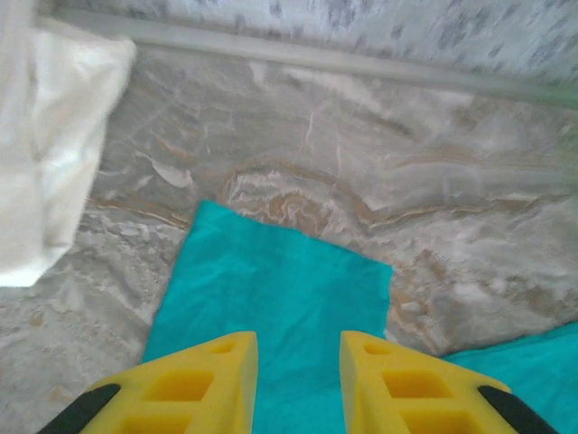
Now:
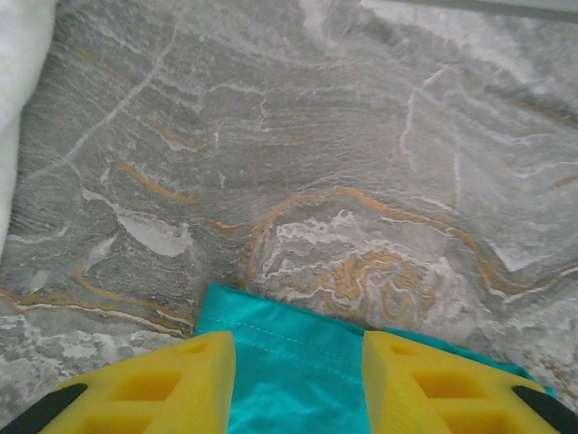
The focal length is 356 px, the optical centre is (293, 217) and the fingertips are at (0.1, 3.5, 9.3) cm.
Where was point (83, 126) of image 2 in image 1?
[138, 121]
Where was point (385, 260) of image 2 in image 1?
[298, 198]
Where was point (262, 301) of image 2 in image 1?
[229, 211]
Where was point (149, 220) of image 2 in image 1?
[169, 168]
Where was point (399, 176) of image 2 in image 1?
[305, 155]
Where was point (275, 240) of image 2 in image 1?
[236, 184]
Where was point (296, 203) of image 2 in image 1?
[248, 165]
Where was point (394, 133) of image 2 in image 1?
[302, 133]
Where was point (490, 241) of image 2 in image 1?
[359, 194]
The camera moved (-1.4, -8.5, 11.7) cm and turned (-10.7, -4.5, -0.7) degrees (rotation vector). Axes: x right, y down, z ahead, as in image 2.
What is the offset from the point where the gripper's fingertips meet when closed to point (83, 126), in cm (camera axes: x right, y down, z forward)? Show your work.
In image 1: (138, 121)
Lens distortion: small
Without the rotation = (138, 121) rotated by (10.7, 4.5, 0.7) degrees = (162, 48)
Parallax in x = 162 - 83 = 79 px
Pixels from centre = 162 - 293 = -131 px
Depth = (focal length × move right - pixels from centre × move ahead) / parallax = (356 × (-1.4) - (-131) × 11.7) / 79 = (-498.4 - (-1532.7)) / 79 = 1034.3 / 79 = 13.1 cm
Right of the camera ≈ -7.9 cm
Down from the camera ≈ -3.4 cm
Offset = (right, down, depth) - fingertips = (-7.9, -3.4, 13.1) - (0.1, 3.5, 9.3) = (-8.0, -6.9, 3.8) cm
Between the fingers? no
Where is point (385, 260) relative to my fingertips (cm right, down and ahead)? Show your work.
In image 1: (298, 198)
Lens distortion: small
Without the rotation = (298, 198) rotated by (10.7, 4.5, 0.7) degrees = (327, 130)
Parallax in y = 130 - 260 = -130 px
Pixels from centre = 130 - 217 = -87 px
Depth = (focal length × move down - pixels from centre × move ahead) / parallax = (356 × (-8.5) - (-87) × 11.7) / (-130) = (-3026 - (-1017.9)) / (-130) = -2008.1 / (-130) = 15.4 cm
Right of the camera = (x - centre x) × depth / focal length = (385 - 293) × 15.4 / 356 = 4.0 cm
Down from the camera = (y - centre y) × depth / focal length = (260 - 217) × 15.4 / 356 = 1.9 cm
Offset = (right, down, depth) - fingertips = (4.0, 1.9, 15.4) - (0.1, 3.5, 9.3) = (3.9, -1.6, 6.1) cm
Between the fingers? no
